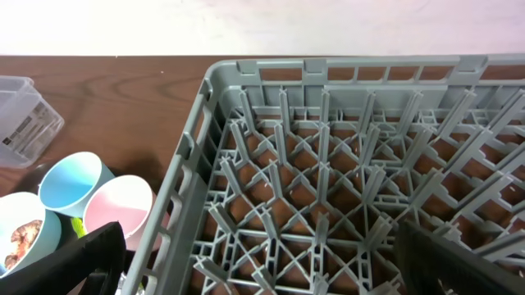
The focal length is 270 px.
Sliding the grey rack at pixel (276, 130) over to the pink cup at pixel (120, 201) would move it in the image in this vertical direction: down.
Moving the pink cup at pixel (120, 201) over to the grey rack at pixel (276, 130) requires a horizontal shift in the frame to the right.
